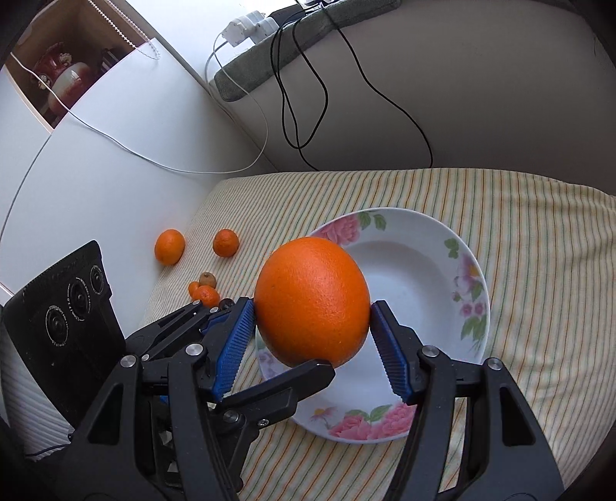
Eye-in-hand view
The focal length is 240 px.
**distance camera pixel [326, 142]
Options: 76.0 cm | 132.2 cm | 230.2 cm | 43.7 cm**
43.7 cm

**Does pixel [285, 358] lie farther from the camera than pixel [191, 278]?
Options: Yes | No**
No

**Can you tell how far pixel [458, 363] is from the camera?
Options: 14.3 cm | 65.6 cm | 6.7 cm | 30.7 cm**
6.7 cm

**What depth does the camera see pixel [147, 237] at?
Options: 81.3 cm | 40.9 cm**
40.9 cm

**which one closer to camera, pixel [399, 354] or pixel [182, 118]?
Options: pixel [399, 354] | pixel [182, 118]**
pixel [399, 354]

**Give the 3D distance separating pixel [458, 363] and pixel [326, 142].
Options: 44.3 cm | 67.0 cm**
44.3 cm

